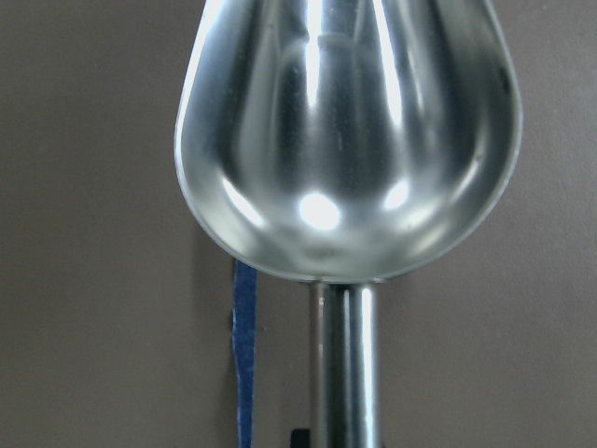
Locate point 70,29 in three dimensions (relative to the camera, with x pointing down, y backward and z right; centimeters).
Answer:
(-8.8, -19.7, -10.5)

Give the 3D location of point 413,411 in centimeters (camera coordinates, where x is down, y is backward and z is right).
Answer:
(8.2, -18.8, 5.0)

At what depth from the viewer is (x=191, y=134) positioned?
0.448ft

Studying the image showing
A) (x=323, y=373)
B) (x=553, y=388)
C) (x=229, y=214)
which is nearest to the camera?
(x=323, y=373)

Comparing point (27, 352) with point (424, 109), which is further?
point (27, 352)

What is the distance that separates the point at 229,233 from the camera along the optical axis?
0.13 m

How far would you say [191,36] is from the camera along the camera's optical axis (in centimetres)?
19.6

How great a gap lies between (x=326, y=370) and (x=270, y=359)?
0.08m

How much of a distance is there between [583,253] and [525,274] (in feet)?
0.09

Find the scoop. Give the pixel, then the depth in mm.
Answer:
[345,131], 140 mm

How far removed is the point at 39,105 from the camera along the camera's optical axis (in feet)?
0.64

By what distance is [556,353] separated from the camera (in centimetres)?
18.8

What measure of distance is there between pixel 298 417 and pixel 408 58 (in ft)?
0.50

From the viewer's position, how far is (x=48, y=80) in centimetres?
19.6

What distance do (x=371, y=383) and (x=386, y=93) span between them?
0.09 metres

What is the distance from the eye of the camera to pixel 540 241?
19.0cm

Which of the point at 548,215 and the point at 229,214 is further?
the point at 548,215

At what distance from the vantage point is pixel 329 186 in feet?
0.44
